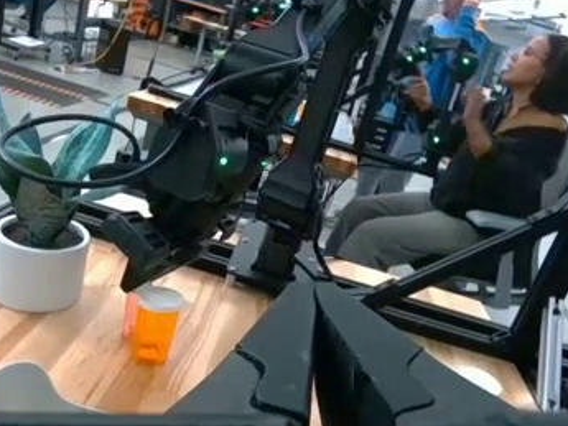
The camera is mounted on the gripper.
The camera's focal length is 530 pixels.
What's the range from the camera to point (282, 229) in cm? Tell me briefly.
Around 74.0 cm.
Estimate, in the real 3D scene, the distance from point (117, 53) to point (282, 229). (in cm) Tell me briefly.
Around 476.1 cm, point to point.
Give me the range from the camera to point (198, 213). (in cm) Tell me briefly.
49.0 cm from the camera.
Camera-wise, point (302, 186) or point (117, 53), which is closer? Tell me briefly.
point (302, 186)
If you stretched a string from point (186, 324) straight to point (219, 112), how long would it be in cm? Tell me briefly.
Estimated: 27.9 cm.
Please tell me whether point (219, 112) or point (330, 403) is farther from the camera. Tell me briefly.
Point (219, 112) is further.
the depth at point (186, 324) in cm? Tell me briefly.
It's 62.8 cm away.
